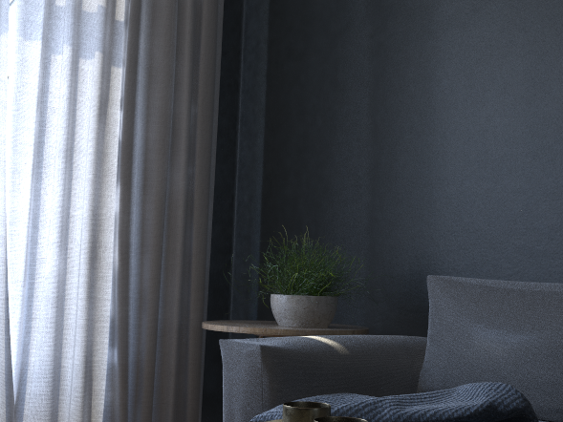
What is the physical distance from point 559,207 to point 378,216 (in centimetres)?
77

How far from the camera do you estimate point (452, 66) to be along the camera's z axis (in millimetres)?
3033

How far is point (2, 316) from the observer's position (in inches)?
118

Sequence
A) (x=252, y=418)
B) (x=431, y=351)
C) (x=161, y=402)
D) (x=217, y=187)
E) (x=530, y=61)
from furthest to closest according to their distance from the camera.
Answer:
1. (x=217, y=187)
2. (x=161, y=402)
3. (x=530, y=61)
4. (x=431, y=351)
5. (x=252, y=418)

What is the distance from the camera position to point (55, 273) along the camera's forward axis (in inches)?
125

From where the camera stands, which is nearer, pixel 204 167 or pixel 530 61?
pixel 530 61

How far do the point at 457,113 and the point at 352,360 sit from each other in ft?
3.36

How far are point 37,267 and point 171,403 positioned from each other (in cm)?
79

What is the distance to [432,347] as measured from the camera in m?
2.55

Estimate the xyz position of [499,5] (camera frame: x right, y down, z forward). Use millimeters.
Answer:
(751, -710, 2897)

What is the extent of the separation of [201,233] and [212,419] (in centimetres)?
88

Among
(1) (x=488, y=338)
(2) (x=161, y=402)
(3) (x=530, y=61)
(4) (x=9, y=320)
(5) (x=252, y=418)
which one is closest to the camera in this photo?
(5) (x=252, y=418)

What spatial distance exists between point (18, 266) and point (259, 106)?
1.35m

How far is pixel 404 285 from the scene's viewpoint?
312 centimetres

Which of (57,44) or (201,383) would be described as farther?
(201,383)

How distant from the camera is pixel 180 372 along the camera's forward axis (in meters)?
3.54

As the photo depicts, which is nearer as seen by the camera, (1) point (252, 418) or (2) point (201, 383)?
(1) point (252, 418)

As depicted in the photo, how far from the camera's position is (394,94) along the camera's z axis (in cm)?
324

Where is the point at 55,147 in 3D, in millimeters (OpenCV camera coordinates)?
(-840, -237, 3155)

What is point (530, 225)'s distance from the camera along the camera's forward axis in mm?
2735

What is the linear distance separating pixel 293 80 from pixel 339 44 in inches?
12.0

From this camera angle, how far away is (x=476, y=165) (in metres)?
2.92

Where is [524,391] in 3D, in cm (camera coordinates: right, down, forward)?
(64, 48, 225)
